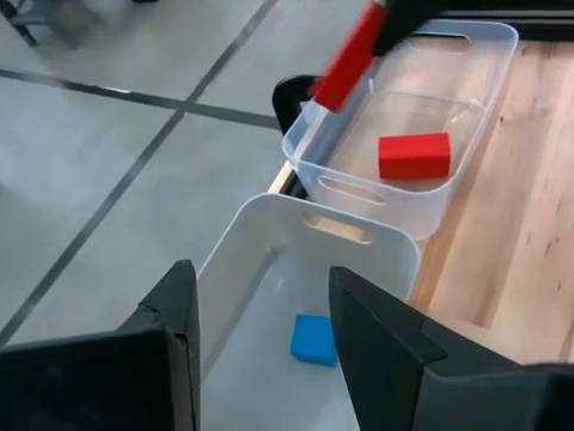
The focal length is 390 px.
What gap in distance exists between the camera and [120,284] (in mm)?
1509

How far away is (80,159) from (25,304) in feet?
2.764

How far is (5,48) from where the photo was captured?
3.177 metres

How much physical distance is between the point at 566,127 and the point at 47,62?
11.277ft

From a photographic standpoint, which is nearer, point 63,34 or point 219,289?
point 219,289

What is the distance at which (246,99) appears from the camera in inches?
77.13

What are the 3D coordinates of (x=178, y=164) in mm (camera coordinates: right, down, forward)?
(-519, -242, 1819)

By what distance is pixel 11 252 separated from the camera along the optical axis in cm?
178.7

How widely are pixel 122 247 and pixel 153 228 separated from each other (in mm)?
156

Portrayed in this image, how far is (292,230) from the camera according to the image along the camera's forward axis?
1.071 feet

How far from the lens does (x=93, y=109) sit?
2302 millimetres

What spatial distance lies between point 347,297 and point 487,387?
4.4cm

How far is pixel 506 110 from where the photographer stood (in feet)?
1.293

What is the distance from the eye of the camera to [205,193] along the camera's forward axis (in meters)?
1.675

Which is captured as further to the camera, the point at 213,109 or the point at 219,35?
the point at 219,35

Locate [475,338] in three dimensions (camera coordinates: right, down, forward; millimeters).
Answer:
(135, 88, 286)

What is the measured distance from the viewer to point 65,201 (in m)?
1.889

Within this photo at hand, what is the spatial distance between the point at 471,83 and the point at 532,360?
0.941 feet

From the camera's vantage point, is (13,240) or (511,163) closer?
(511,163)

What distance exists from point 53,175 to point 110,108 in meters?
0.528

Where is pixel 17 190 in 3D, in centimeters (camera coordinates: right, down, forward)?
(-151.0, -13.7, 205.2)

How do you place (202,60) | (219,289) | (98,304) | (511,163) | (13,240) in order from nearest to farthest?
(219,289)
(511,163)
(98,304)
(13,240)
(202,60)

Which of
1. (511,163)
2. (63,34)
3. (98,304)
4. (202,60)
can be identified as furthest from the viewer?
(63,34)
